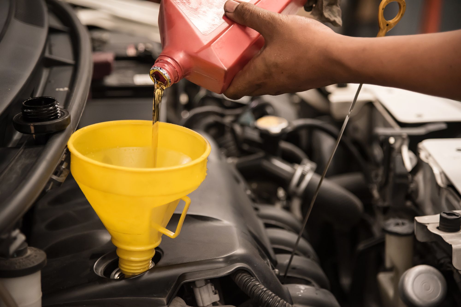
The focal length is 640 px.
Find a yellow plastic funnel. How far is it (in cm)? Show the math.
Position in the image: (137, 182)
Endpoints: (133, 120), (142, 272)
Span in pixels = √((142 - 133)² + (272 - 120)²) = 152 px
Actual span ≈ 14.2 cm
Depth = focal length · actual span / span in pixels = 640 · 14.2 / 152 = 59.8 cm
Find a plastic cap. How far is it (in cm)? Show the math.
Position in the image: (398, 227)
Endpoints: (384, 225), (413, 228)
Span in pixels = √((413 - 384)² + (228 - 225)²) = 29 px
Actual span ≈ 3.7 cm
Depth = focal length · actual span / span in pixels = 640 · 3.7 / 29 = 81.7 cm
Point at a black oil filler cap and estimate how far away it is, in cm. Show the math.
Position in the image: (41, 116)
Endpoints: (13, 119), (70, 114)
Span in pixels = √((70 - 13)² + (119 - 114)²) = 57 px
Actual span ≈ 5.3 cm
Depth = focal length · actual span / span in pixels = 640 · 5.3 / 57 = 59.5 cm
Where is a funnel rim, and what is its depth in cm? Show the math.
Position in the image: (135, 169)
Endpoints: (67, 143), (209, 151)
Span in pixels = √((209 - 67)² + (151 - 143)²) = 142 px
Actual span ≈ 12.9 cm
Depth = focal length · actual span / span in pixels = 640 · 12.9 / 142 = 58.1 cm
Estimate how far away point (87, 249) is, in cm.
66.7
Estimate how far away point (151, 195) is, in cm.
56.0
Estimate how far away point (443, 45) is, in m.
0.56
